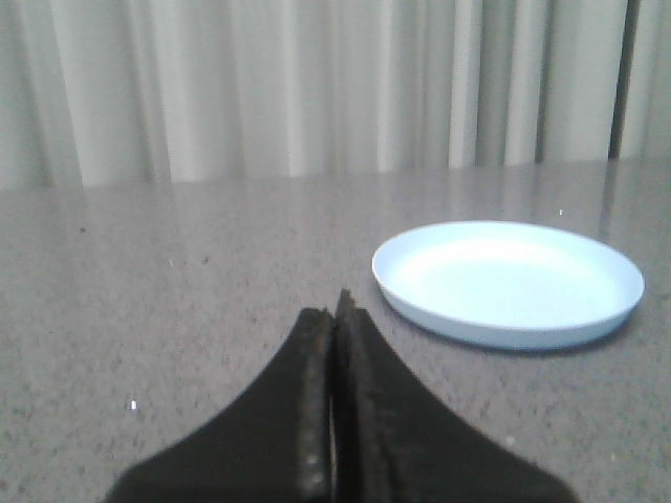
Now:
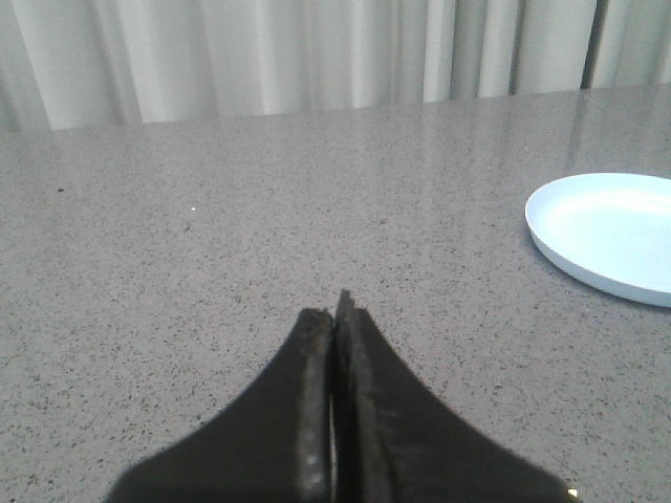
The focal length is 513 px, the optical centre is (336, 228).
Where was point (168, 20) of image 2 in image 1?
[204, 85]
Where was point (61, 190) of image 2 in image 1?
[83, 230]
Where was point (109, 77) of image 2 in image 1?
[144, 137]
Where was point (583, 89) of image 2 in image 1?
[611, 159]
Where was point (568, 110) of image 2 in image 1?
[598, 175]
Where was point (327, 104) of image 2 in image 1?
[353, 168]
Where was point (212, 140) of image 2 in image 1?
[237, 195]
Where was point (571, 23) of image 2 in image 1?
[595, 95]
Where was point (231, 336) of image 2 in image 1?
[243, 353]
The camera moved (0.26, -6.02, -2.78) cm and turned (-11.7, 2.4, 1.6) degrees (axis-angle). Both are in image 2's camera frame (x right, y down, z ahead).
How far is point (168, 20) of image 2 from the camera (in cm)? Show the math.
In image 1: (204, 85)
Lens distortion: small
Without the rotation = (204, 85) rotated by (11.7, -2.4, -1.6) degrees = (163, -35)
Shift in y = -35 − 20 = -55 px
Pixels from centre = -35 − 228 = -263 px
Depth = (focal length × move down − pixels from centre × move ahead) / shift = (513 × (-6.02) − (-263) × (-2.78)) / (-55) = (-3088.26 − 731.14) / (-55) = -3819.4 / (-55) = 69.4 cm
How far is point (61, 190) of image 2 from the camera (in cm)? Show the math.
In image 1: (83, 230)
Lens distortion: small
Without the rotation = (83, 230) rotated by (11.7, -2.4, -1.6) degrees = (49, 130)
Shift in y = 130 − 190 = -60 px
Pixels from centre = 130 − 228 = -98 px
Depth = (focal length × move down − pixels from centre × move ahead) / shift = (513 × (-6.02) − (-98) × (-2.78)) / (-60) = (-3088.26 − 272.44) / (-60) = -3360.7 / (-60) = 56.0 cm
